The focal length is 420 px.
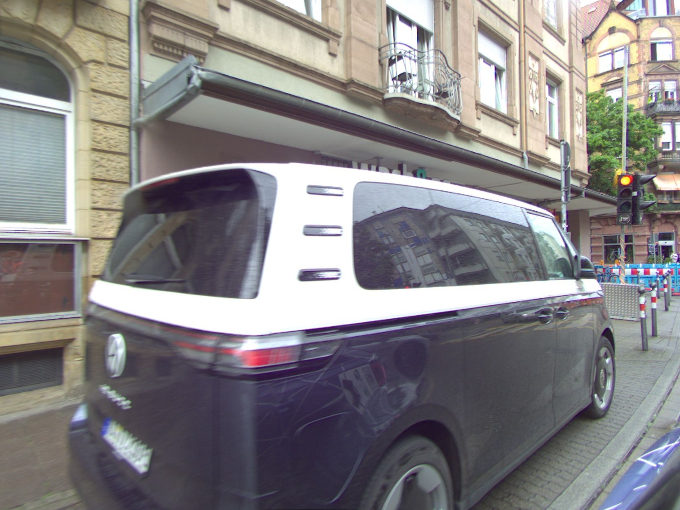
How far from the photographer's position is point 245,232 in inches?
67.9

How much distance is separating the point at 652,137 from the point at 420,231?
3313cm

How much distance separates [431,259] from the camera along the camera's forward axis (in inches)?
83.3

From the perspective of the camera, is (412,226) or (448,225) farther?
(448,225)

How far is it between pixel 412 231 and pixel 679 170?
3977cm

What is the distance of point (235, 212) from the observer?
5.66ft

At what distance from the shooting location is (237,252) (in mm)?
1633

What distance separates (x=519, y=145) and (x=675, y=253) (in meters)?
28.0

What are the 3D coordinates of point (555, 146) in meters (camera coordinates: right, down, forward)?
(6.87, -3.33, 13.95)

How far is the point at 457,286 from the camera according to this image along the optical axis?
3.16 meters

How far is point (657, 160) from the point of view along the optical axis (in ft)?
105

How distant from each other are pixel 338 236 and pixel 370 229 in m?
0.20

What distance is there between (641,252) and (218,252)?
38.9 m

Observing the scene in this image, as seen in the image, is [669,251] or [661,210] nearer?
[661,210]

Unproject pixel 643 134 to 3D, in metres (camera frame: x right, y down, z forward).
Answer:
(19.50, -7.47, 28.49)

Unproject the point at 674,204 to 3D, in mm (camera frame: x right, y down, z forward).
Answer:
(23899, -3498, 31857)

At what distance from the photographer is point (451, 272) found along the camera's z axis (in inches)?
129

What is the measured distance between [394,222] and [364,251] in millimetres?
218

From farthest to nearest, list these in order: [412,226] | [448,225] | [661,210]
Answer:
[661,210]
[448,225]
[412,226]

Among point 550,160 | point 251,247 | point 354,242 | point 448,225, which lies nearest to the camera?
point 251,247

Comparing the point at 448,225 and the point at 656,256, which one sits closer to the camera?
the point at 448,225

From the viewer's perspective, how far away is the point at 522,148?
11970 mm

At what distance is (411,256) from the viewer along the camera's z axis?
2.34 meters
